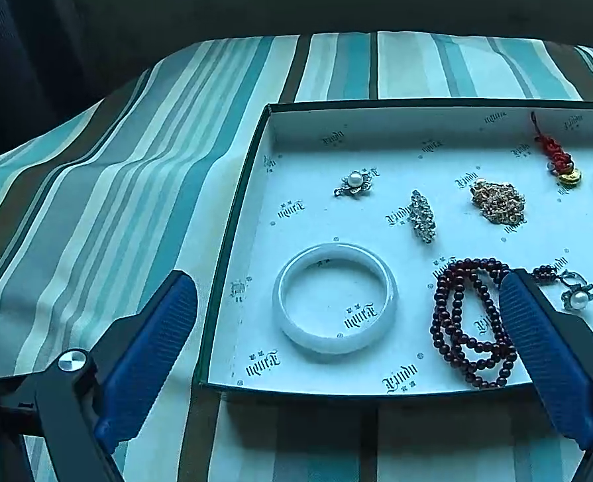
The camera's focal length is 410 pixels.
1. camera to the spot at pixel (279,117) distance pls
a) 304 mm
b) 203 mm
a
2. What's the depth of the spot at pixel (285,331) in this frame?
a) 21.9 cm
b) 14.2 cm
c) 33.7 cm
a
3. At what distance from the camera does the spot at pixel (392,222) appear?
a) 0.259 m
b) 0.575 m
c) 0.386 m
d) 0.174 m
a
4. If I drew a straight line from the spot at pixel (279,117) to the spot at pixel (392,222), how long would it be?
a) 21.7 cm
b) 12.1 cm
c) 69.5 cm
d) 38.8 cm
b
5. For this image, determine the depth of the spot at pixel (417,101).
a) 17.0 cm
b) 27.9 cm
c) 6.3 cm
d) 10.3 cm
b
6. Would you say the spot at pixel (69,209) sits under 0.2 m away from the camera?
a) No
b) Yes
a
